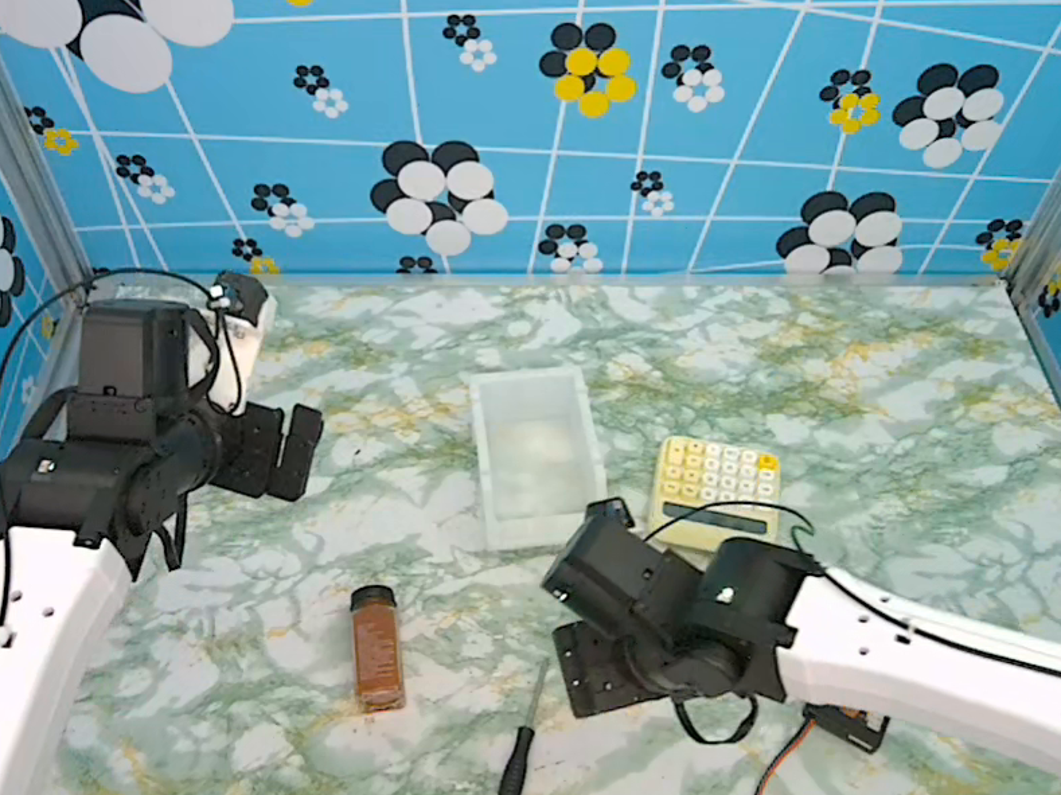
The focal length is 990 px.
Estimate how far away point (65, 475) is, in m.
0.514
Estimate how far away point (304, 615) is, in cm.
95.2
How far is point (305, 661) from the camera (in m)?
0.921
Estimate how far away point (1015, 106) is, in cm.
107.5
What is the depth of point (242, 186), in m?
1.172
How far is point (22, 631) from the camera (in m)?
0.461
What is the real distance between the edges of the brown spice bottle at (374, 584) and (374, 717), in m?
0.117
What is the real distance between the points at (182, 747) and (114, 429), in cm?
43.5
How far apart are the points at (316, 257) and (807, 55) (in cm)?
61.6
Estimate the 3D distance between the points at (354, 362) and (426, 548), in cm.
26.2
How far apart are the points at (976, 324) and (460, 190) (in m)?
0.633
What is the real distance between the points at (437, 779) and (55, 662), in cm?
46.6
